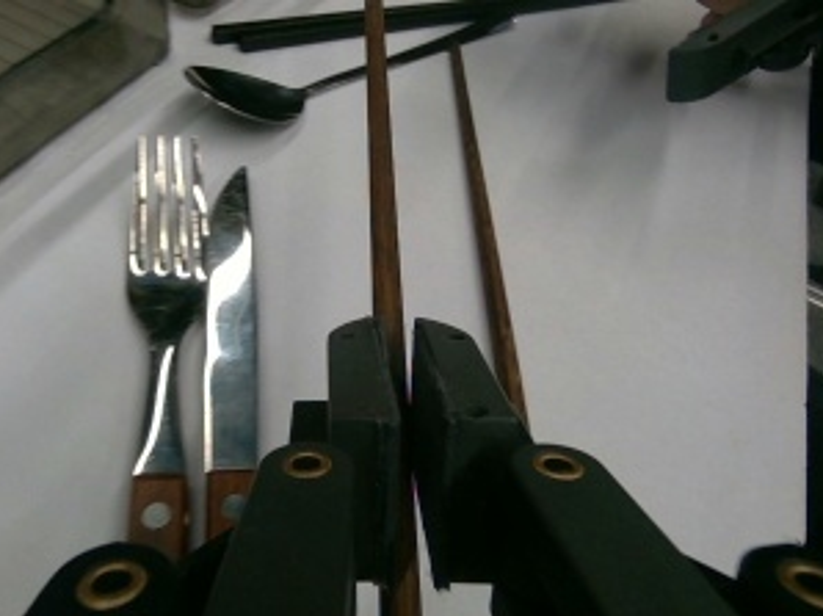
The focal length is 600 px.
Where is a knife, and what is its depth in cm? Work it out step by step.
Location: (227, 319)
Opposite edges: (205, 352), (255, 352)
Size in pixels = 255 - 205 = 50 px
Real size ≈ 1.4 cm
Depth = focal length × real size / size in pixels = 600 × 1.4 / 50 = 16.8 cm
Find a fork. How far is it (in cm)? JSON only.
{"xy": [167, 249], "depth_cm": 18.3}
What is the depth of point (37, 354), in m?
0.162
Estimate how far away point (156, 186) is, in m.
0.197
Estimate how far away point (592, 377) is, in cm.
19.0
